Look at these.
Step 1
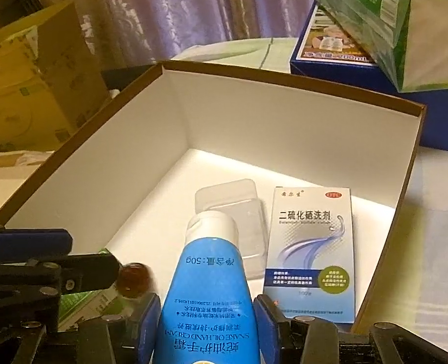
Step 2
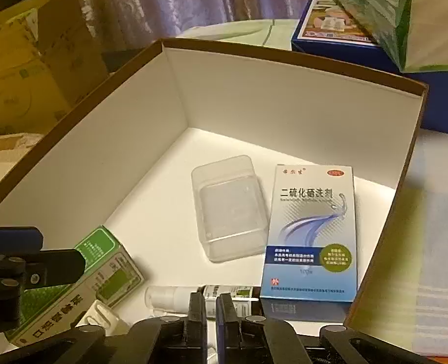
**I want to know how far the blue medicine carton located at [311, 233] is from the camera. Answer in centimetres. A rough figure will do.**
Around 25 centimetres

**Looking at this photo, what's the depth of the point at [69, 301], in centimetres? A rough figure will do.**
Around 24 centimetres

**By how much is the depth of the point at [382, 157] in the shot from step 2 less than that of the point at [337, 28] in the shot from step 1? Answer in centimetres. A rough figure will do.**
10 centimetres

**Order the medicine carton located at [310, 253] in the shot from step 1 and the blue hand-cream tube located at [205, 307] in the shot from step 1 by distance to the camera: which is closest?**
The blue hand-cream tube

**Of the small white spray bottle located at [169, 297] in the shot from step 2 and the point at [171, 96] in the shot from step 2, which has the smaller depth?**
The small white spray bottle located at [169, 297] in the shot from step 2

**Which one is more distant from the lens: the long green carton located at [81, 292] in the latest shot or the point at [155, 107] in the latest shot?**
The point at [155, 107] in the latest shot

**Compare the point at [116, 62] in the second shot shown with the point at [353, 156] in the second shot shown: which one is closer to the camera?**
The point at [353, 156] in the second shot shown

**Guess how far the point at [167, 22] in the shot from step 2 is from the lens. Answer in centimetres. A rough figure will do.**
Around 152 centimetres

